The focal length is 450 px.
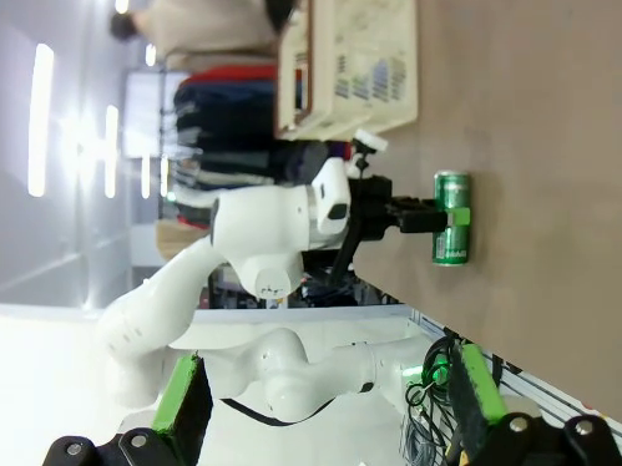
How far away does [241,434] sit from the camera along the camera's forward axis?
1.615 metres

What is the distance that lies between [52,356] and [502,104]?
1676 millimetres

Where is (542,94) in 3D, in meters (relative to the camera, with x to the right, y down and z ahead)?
(0.264, -0.157, 0.453)

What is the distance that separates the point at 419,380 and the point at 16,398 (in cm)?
154.2

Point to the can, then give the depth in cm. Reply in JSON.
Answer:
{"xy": [453, 234], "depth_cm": 60.4}

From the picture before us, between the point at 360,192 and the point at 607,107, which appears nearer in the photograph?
the point at 607,107

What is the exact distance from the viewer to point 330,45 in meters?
0.707

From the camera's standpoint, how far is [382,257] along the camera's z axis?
949mm

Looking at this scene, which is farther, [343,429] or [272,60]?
[272,60]

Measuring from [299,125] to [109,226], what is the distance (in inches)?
120.07

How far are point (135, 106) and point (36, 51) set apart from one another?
1456mm

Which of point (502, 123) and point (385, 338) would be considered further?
point (385, 338)

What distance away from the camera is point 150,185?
12.890ft

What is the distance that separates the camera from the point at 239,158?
179.5cm

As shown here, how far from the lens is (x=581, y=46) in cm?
38.3

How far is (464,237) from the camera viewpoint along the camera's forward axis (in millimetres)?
606

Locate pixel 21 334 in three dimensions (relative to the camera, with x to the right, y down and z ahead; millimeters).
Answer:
(-1100, 393, 1459)

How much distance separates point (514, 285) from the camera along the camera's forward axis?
20.35 inches
